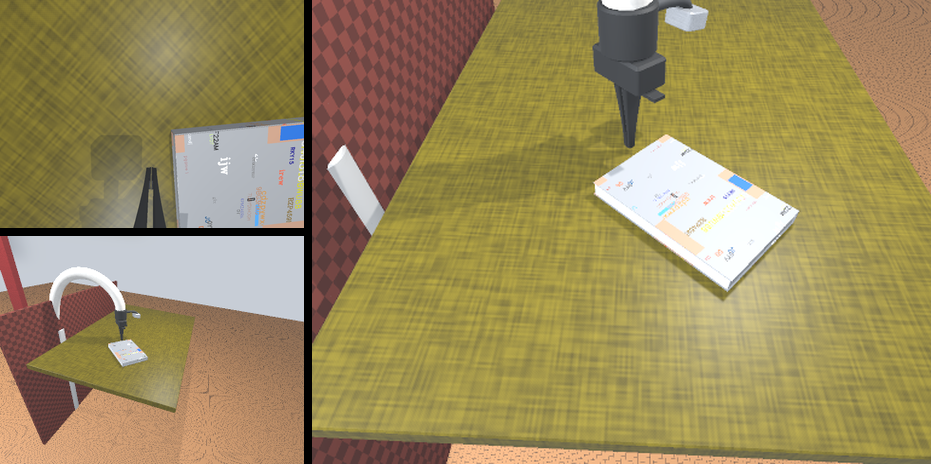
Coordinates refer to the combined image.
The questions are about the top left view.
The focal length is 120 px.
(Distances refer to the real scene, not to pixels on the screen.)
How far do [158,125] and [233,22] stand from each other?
0.503 ft

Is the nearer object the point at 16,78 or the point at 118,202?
the point at 16,78

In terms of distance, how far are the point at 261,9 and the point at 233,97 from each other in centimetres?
10.8

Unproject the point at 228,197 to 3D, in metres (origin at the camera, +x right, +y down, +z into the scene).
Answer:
(0.098, 0.107, 0.160)

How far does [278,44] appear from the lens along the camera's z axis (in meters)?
0.156

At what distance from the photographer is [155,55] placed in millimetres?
151

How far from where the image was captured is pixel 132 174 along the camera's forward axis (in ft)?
0.568

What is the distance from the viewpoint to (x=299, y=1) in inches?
5.87

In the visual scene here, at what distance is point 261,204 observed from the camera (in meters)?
0.163

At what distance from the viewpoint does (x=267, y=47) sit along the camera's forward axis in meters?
0.156

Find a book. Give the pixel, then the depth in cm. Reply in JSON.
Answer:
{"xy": [240, 175], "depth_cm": 15.6}

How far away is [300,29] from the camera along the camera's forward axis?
154 mm

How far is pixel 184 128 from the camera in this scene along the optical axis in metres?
0.166

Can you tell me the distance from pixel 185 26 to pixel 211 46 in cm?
4.0

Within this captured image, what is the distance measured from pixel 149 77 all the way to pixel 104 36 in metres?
0.070

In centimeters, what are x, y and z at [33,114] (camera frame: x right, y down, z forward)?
(-14.8, 0.0, 15.5)

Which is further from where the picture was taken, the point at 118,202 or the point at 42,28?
the point at 118,202
